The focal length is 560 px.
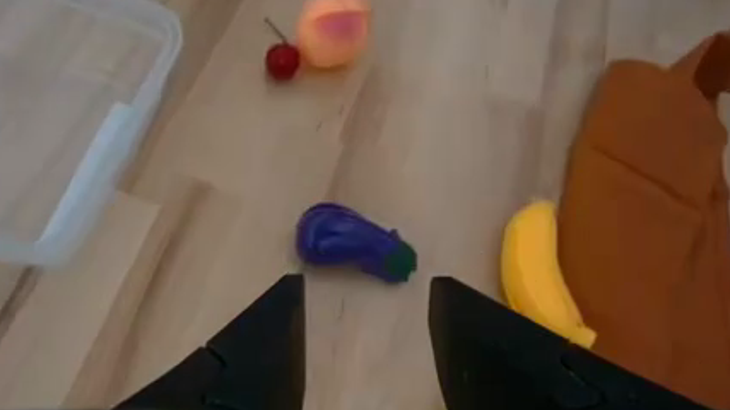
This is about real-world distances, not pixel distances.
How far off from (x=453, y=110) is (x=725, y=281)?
22.5cm

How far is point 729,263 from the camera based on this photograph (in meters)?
0.42

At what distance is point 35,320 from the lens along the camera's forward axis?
0.28 m

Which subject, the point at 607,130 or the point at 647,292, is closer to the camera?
the point at 647,292

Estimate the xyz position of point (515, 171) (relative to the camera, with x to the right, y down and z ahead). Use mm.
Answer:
(106, -24, 407)

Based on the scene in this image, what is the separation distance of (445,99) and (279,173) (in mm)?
143

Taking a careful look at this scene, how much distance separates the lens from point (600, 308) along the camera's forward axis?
0.36m

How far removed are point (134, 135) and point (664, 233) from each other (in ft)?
1.21

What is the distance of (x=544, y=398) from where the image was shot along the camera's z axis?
6.5 centimetres

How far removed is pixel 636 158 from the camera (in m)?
0.43

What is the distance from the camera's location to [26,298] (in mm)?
284

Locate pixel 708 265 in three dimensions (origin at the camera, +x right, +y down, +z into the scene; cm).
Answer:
(24.2, 4.3, 41.0)

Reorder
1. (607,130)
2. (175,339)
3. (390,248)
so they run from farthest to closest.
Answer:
(607,130) > (390,248) > (175,339)

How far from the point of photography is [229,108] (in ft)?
1.21

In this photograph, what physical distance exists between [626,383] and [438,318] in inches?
1.53

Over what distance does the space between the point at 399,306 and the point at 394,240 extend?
0.04 meters

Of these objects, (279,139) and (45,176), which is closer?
(45,176)

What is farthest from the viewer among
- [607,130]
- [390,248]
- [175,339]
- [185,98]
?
[607,130]

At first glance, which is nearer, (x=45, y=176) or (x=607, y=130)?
(x=45, y=176)

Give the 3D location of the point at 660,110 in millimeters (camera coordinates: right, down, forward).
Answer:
(230, -74, 451)

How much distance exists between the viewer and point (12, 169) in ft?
1.03

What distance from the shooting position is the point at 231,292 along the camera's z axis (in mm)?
315

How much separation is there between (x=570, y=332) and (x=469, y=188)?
0.375 ft
